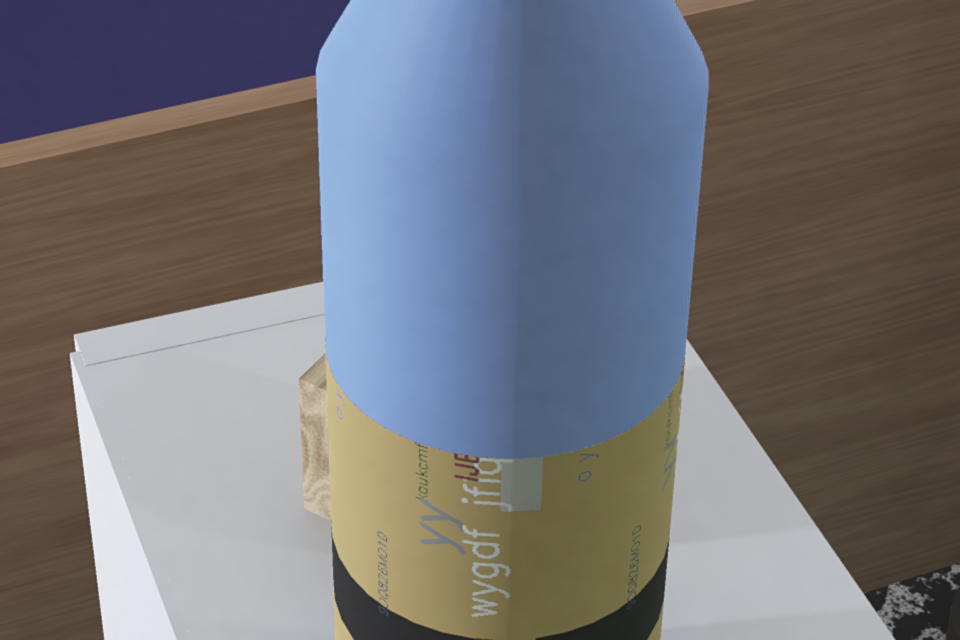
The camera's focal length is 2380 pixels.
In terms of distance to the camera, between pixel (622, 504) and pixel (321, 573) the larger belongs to pixel (321, 573).
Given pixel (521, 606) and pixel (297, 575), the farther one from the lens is pixel (297, 575).
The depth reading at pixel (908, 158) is 143.1 cm.
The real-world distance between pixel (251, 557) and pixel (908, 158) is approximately 78.4 cm.
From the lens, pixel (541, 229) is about 50.7 cm away.
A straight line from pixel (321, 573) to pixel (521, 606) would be 17.0 cm long.
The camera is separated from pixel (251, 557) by 74.1 cm.
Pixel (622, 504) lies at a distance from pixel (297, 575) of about 19.2 cm.
